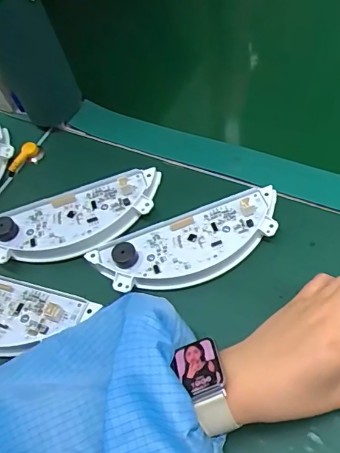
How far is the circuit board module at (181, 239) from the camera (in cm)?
39.7
